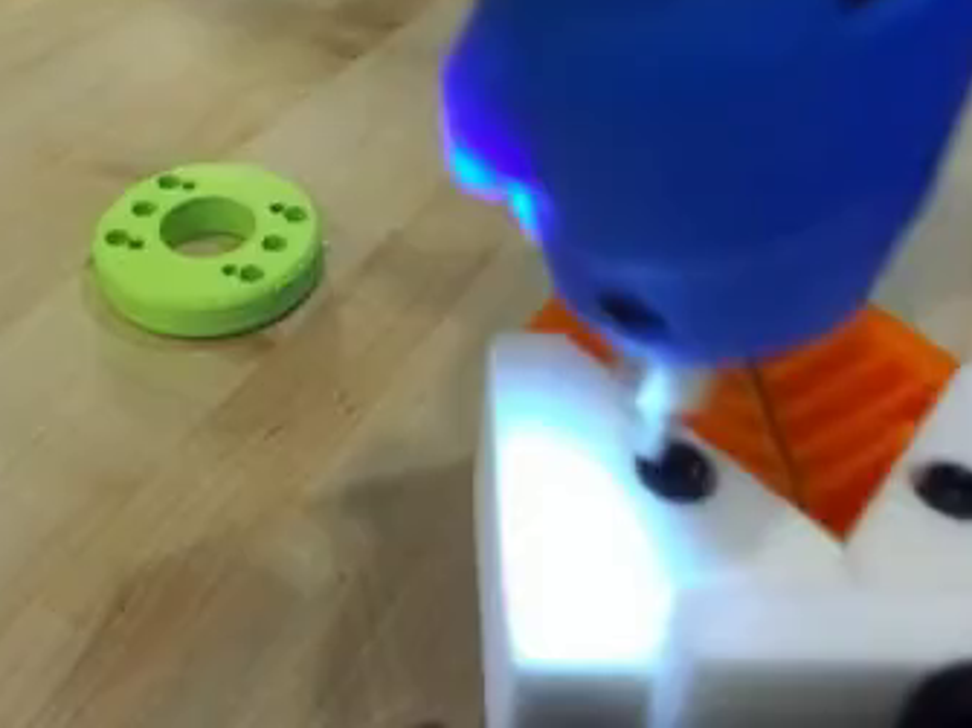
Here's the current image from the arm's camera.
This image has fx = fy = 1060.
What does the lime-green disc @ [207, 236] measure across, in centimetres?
8.6

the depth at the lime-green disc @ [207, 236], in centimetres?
43.8

